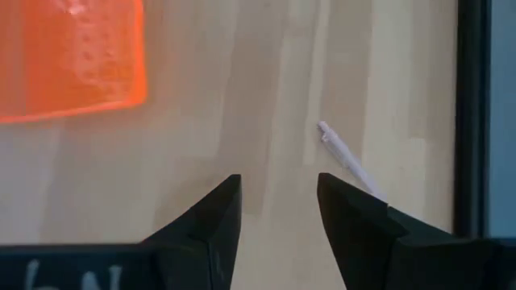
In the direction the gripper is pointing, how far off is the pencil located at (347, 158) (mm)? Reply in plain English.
140 mm forward.
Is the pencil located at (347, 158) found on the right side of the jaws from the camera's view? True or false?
True.
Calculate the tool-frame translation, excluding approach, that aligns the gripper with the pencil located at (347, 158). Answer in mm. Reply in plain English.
Move 78 mm right and 45 mm down.
